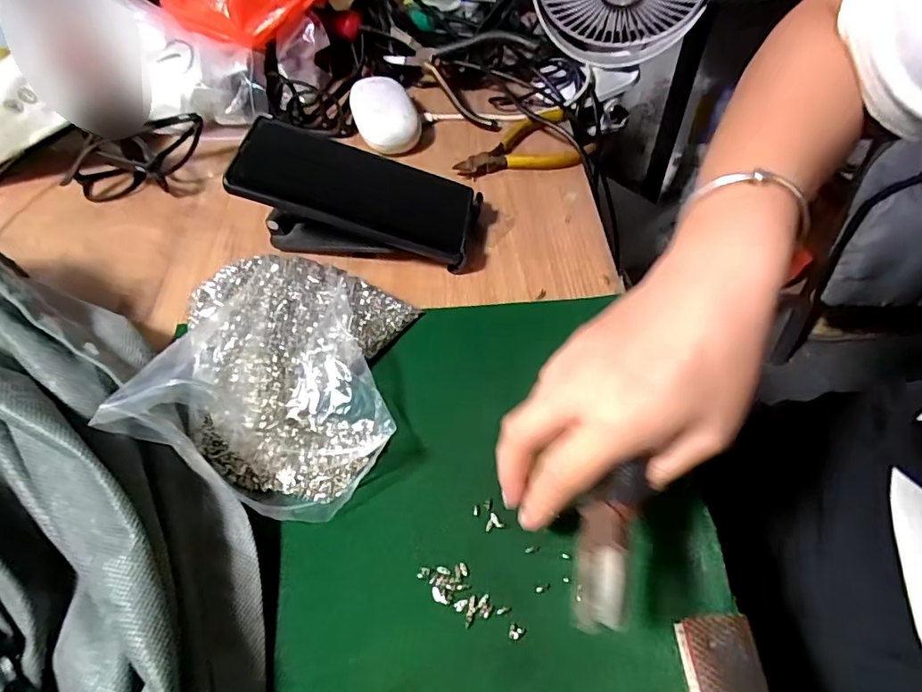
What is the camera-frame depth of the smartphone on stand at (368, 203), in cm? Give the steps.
Edges: (237, 151), (471, 232)
True size across the view ≈ 17.8 cm
Size in the image = sqrt((471 - 237)^2 + (232 - 151)^2) = 248 px
Focal length ≈ 530 px
Depth = focal length * true size / size in the image = 530 * 17.8 / 248 = 38.0 cm
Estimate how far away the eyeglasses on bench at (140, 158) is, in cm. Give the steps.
Edges: (63, 176), (196, 148)
True size across the view ≈ 11.6 cm
Size in the image = sqrt((196 - 63)^2 + (176 - 148)^2) = 136 px
Depth = focal length * true size / size in the image = 530 * 11.6 / 136 = 45.2 cm
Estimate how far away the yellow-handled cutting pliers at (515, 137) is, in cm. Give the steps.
Edges: (464, 176), (589, 141)
True size across the view ≈ 11.4 cm
Size in the image = sqrt((589 - 464)^2 + (176 - 141)^2) = 130 px
Depth = focal length * true size / size in the image = 530 * 11.4 / 130 = 46.5 cm
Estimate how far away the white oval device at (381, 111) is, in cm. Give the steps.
Edges: (385, 76), (385, 155)
True size across the view ≈ 7.1 cm
Size in the image = 155 - 76 = 79 px
Depth = focal length * true size / size in the image = 530 * 7.1 / 79 = 47.6 cm
